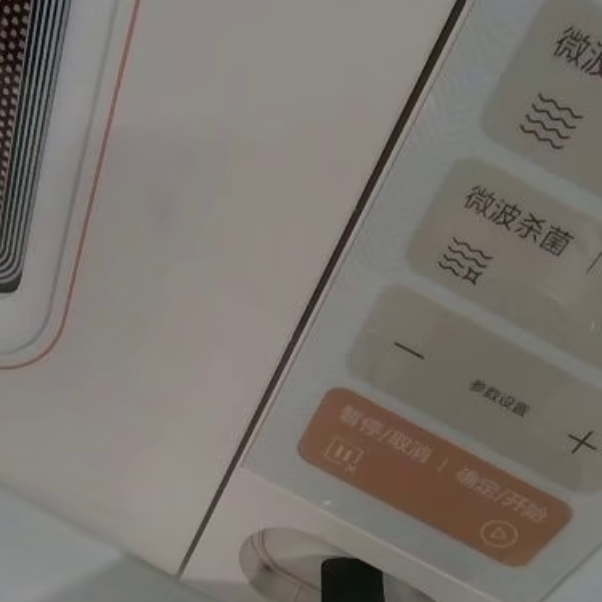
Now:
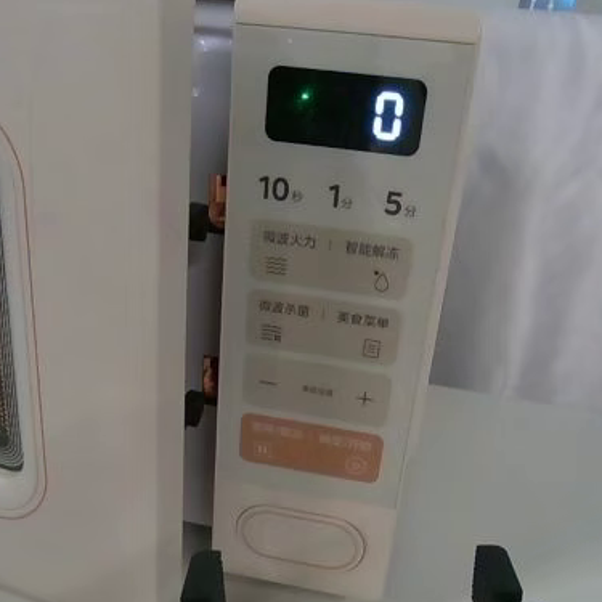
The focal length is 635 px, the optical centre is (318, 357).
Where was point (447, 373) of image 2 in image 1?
hidden
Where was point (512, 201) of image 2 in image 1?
out of view
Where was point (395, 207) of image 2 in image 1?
out of view
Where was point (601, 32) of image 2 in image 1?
out of view
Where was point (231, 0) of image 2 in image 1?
out of view
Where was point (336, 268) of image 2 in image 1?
out of view
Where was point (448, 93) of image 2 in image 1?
out of view
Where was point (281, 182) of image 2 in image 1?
out of view
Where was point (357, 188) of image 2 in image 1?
out of view
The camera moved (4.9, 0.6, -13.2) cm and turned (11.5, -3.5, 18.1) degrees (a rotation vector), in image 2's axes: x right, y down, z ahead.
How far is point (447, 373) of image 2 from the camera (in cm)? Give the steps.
Match in image 1: hidden, so can't triangulate
Depth ≈ 63.4 cm
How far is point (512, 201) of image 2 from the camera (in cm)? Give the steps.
Match in image 1: out of view, so can't triangulate
Depth ≈ 56.3 cm
